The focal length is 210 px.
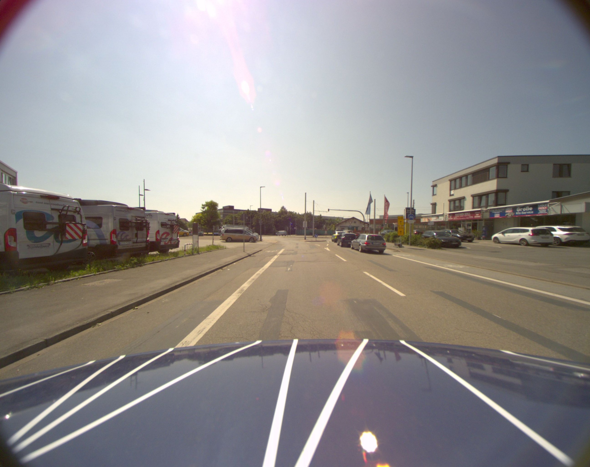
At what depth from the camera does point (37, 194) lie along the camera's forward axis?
623cm

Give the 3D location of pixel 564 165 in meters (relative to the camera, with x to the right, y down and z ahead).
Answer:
(33.80, -8.80, 26.13)

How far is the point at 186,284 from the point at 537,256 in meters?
20.2

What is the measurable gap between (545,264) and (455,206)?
28399 millimetres

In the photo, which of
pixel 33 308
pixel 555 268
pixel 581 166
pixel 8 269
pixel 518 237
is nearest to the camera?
pixel 33 308

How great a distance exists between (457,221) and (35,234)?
47.0 metres

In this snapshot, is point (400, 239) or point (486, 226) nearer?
point (400, 239)

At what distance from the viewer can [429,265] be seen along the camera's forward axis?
417 inches

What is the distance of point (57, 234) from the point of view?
6.41m

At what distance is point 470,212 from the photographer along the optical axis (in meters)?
27.8

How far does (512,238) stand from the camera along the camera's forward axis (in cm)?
1938

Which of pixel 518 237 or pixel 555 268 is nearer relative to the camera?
pixel 555 268

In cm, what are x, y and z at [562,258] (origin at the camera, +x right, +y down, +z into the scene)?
(1569, 134, 1222)

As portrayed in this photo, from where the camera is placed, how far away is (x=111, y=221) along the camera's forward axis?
26.9 feet

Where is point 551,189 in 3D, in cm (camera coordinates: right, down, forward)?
(3237, -590, 2626)

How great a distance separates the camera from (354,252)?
16633 mm

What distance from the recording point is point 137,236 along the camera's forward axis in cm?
950

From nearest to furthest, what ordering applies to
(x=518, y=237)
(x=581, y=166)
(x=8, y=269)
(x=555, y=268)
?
(x=8, y=269)
(x=555, y=268)
(x=518, y=237)
(x=581, y=166)

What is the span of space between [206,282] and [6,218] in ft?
17.1

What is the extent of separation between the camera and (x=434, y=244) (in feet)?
58.7

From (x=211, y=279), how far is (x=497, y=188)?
35571 mm

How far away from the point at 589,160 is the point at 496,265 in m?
32.7

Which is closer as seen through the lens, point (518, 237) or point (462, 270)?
point (462, 270)
